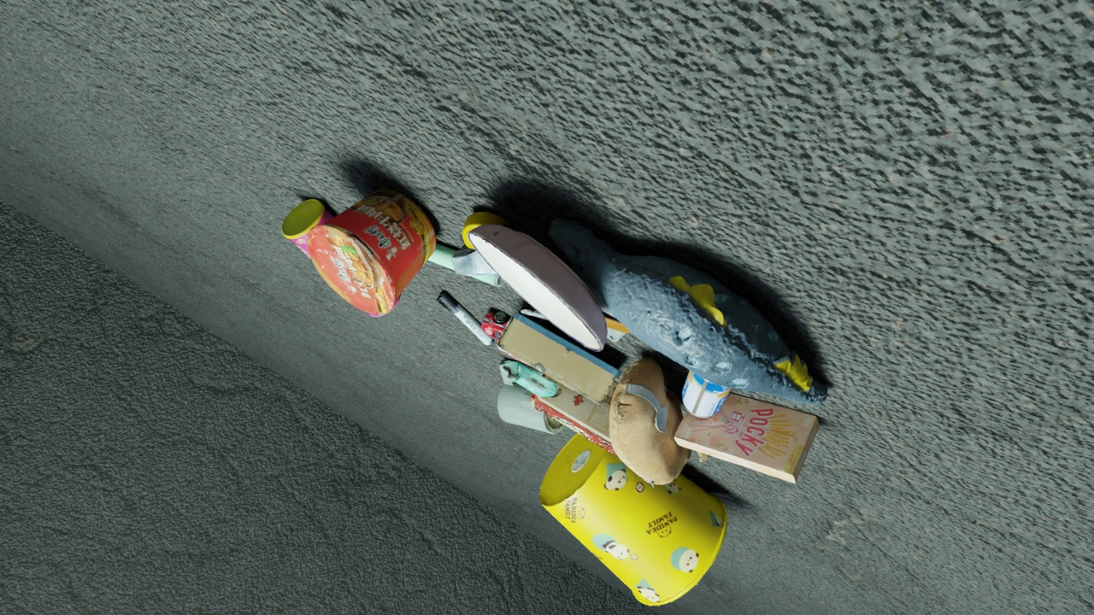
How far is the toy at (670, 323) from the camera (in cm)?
79.8
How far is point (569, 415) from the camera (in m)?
1.151
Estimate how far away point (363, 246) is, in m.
0.936
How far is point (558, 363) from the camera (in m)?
1.065
